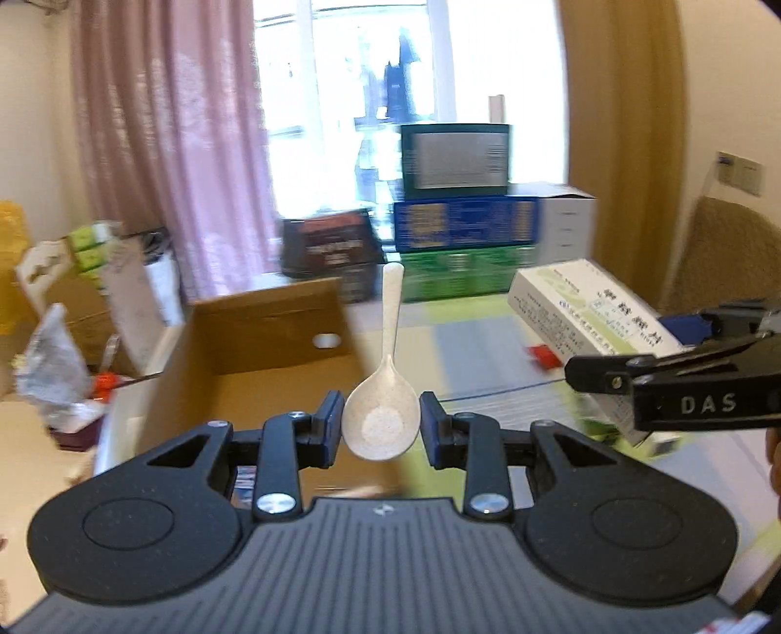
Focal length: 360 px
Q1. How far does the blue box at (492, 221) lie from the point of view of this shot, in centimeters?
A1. It's roughly 59.8 cm from the lens.

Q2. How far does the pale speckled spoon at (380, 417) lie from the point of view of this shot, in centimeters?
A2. It's roughly 14.8 cm from the lens.

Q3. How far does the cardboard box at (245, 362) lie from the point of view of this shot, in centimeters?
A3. It's roughly 49.8 cm from the lens.

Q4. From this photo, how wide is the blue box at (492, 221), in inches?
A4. Looks like 3.4 in.

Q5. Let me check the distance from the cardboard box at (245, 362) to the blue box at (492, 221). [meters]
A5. 0.462 m

